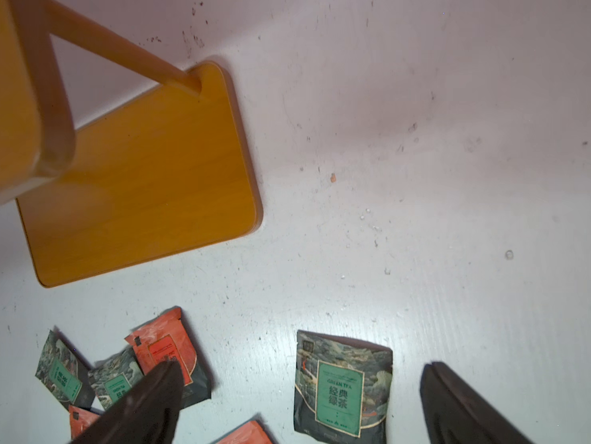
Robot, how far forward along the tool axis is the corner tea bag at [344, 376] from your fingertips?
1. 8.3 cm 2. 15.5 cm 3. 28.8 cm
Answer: 1
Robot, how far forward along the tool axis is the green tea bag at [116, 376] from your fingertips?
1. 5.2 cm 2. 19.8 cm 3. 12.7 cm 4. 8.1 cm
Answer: 3
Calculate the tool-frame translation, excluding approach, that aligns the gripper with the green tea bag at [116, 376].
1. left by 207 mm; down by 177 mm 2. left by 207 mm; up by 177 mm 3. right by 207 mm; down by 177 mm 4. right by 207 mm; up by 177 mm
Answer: 1
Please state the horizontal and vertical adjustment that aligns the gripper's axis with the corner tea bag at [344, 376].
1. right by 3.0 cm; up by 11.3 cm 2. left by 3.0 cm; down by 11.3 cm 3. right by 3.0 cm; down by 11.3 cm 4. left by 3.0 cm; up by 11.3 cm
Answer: 3
